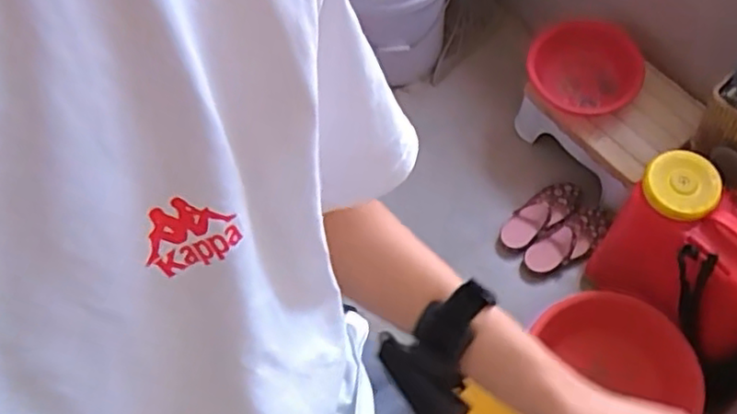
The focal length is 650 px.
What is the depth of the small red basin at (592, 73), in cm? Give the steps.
Opposite edges: (526, 67), (645, 67)
Real span across the line of sight: about 26.2 cm
Span in the image = 645 - 526 = 119 px
Depth = focal length * real span / span in the image = 650 * 26.2 / 119 = 143.1 cm
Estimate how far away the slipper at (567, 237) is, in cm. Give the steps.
Opposite edges: (527, 270), (611, 211)
Real span across the line of sight: about 23.8 cm
Span in the image = sqrt((611 - 527)^2 + (270 - 211)^2) = 103 px
Depth = focal length * real span / span in the image = 650 * 23.8 / 103 = 150.2 cm
